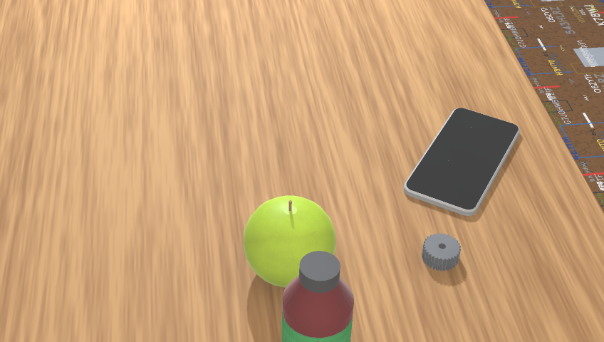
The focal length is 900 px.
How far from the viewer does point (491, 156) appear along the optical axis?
93.5 cm

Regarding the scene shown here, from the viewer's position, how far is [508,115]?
1.003 meters

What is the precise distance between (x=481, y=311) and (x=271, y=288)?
18.5 cm

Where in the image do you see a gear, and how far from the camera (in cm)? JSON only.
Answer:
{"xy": [441, 251], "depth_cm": 81.9}

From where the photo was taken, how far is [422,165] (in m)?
0.921

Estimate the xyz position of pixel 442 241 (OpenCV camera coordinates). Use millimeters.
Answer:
(130, 65, 829)

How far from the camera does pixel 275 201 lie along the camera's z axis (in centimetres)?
78.2

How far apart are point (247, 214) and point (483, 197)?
23.3 centimetres

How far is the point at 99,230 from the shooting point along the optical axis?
0.851 meters

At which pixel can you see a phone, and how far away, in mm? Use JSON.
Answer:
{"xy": [462, 162], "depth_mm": 927}

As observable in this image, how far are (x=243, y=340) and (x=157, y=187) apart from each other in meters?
0.214

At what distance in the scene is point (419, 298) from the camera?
79.6 centimetres

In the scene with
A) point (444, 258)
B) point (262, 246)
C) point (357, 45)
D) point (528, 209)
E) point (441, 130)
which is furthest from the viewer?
point (357, 45)

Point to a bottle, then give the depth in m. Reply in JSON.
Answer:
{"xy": [318, 302], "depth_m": 0.658}

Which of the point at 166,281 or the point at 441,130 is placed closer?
the point at 166,281

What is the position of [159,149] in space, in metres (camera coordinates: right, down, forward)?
(-0.150, -0.023, 0.944)

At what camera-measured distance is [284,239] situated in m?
0.753

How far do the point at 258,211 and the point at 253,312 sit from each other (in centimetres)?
8.7

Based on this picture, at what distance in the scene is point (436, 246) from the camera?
2.701 ft
